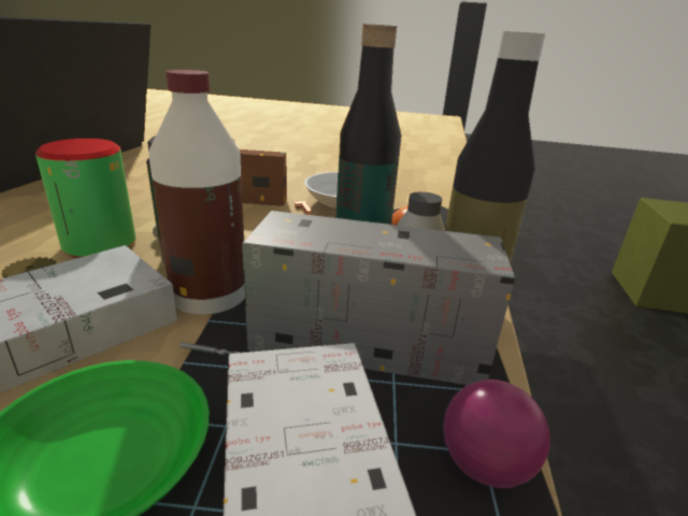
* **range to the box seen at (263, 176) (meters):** 0.610
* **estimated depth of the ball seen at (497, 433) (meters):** 0.225
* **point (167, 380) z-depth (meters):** 0.285
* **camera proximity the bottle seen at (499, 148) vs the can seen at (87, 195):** bottle
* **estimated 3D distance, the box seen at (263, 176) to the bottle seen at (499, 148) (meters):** 0.364
